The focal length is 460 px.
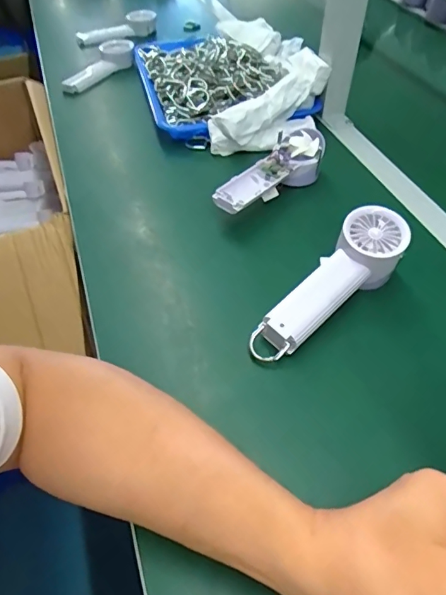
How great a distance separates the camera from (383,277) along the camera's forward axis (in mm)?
459

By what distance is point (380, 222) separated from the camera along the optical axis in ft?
1.504

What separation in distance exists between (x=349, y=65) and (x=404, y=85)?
44.0 cm

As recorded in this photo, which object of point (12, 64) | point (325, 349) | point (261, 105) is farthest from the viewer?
point (12, 64)

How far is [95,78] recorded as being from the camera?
0.828m

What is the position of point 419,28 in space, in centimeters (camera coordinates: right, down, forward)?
(46.4, -63.6, 109.6)

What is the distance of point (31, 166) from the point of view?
3.022 ft

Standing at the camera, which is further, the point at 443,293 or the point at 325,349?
the point at 443,293

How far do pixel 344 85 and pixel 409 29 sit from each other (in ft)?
2.047

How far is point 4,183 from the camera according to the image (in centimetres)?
90.0

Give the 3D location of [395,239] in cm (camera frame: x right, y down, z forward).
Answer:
(16.8, -5.7, 45.0)

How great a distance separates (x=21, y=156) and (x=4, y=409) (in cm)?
76.2

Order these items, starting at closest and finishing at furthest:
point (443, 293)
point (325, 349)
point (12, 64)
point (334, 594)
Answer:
point (334, 594), point (325, 349), point (443, 293), point (12, 64)

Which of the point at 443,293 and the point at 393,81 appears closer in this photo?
the point at 443,293

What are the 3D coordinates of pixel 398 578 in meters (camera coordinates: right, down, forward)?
(0.085, 0.136, 0.223)

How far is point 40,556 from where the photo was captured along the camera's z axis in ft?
3.307

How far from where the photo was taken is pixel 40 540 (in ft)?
3.345

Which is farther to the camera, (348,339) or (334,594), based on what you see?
(348,339)

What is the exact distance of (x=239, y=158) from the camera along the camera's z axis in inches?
26.06

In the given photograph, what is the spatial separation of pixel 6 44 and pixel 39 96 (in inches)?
64.15

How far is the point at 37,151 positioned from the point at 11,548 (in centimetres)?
85.0

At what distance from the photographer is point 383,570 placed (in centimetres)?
22.6

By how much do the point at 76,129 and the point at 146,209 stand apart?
24.8cm
